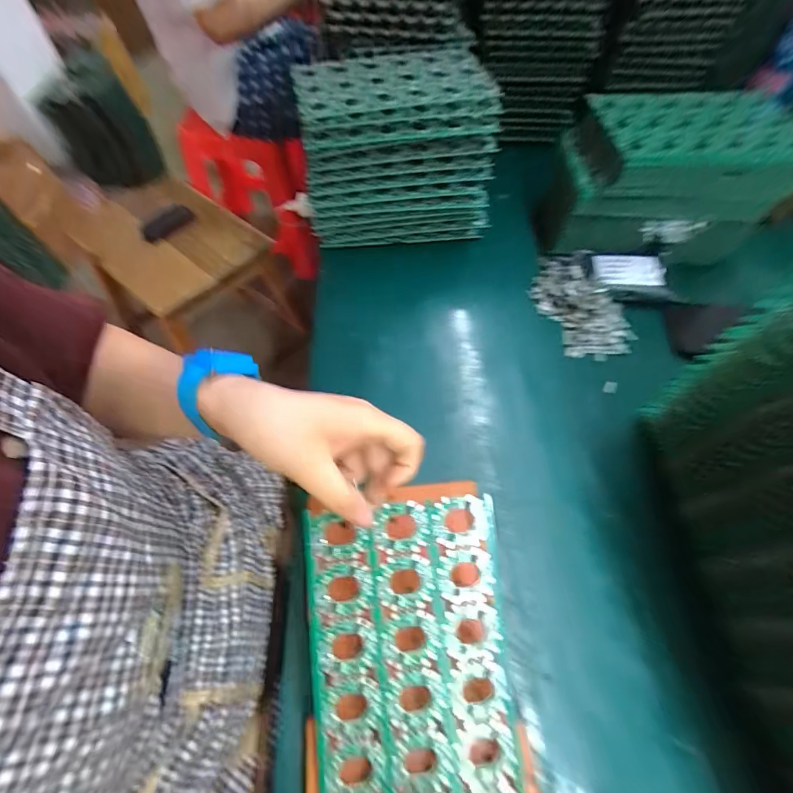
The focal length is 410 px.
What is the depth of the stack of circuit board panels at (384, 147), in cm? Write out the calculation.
Edges: (303, 147), (497, 147)
Physical size ~ 23.3 cm
Apparent size = 497 - 303 = 194 px
Distance = focal length * physical size / apparent size = 410 * 23.3 / 194 = 49.2 cm
